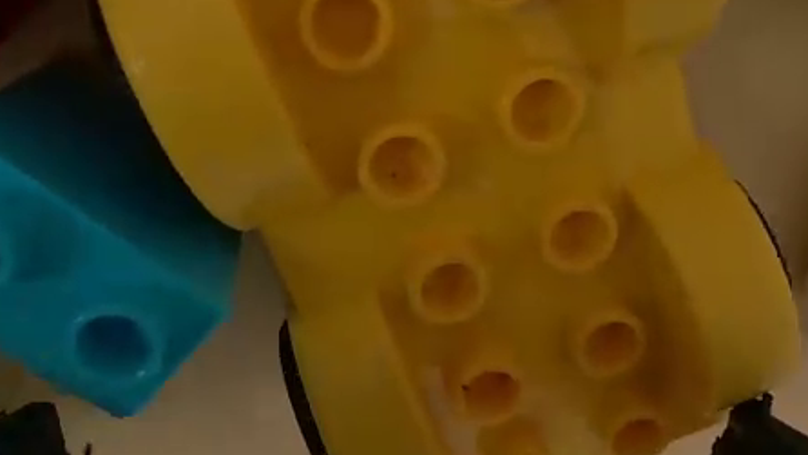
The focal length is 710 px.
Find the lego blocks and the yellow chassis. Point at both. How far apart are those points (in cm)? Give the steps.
Lego blocks: at (471, 42), depth ≈ 7.2 cm
Yellow chassis: at (490, 176), depth ≈ 7.7 cm
Offset across the image ≈ 1.4 cm
Depth offset = 7.7 - 7.2 = 0.5 cm
Total distance = sqrt(offset across the image^2 + depth offset^2) = sqrt(1.4^2 + 0.5^2) = 1.5 cm
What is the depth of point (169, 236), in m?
0.076
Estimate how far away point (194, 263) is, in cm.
7.6
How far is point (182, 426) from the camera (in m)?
0.110
